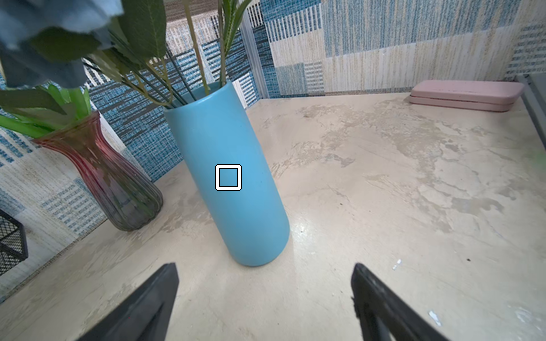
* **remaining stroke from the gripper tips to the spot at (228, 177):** 10.5 cm
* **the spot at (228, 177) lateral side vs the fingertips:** Left
